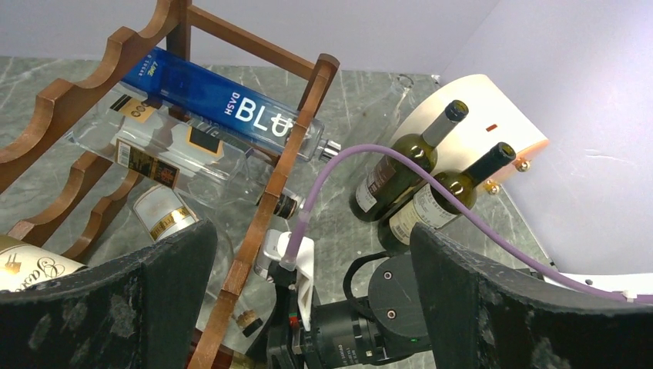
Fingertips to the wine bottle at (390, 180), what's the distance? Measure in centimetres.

40.3

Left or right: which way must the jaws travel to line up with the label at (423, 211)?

right

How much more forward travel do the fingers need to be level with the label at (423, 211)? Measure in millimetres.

220

